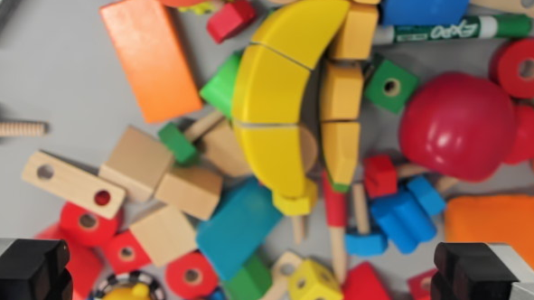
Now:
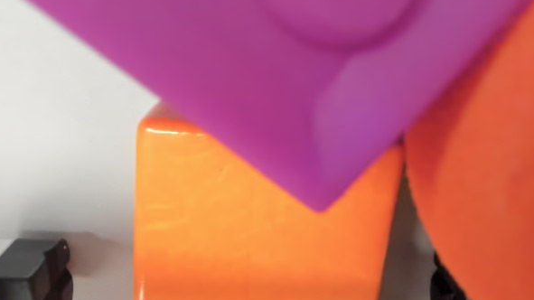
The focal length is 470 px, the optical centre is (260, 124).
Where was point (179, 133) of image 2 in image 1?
[107, 7]
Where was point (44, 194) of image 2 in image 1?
[89, 50]
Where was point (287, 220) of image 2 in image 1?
[140, 18]
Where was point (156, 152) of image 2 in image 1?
[104, 14]
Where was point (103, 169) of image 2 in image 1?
[101, 35]
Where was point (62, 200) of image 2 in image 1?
[94, 49]
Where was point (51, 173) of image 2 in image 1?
[88, 43]
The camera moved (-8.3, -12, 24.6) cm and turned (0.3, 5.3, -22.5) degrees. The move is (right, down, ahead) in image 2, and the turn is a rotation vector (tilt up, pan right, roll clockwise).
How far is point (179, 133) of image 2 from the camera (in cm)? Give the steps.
In image 1: (107, 7)
Lens distortion: small
With the camera's turn undone = (107, 7) rotated by (-0.3, -5.3, 22.5) degrees = (117, -54)
Disparity in y = -54 − 133 = -187 px
Pixels from centre = -54 − 124 = -178 px
Depth = (focal length × move down − pixels from centre × move ahead) / disparity = (470 × (-12) − (-178) × 24.6) / (-187) = (-5640 − (-4378.8)) / (-187) = -1261.2 / (-187) = 6.7 cm
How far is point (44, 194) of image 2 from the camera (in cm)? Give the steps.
In image 1: (89, 50)
Lens distortion: small
With the camera's turn undone = (89, 50) rotated by (-0.3, -5.3, 22.5) degrees = (82, -21)
Disparity in y = -21 − 194 = -215 px
Pixels from centre = -21 − 124 = -145 px
Depth = (focal length × move down − pixels from centre × move ahead) / disparity = (470 × (-12) − (-145) × 24.6) / (-215) = (-5640 − (-3567)) / (-215) = -2073 / (-215) = 9.6 cm
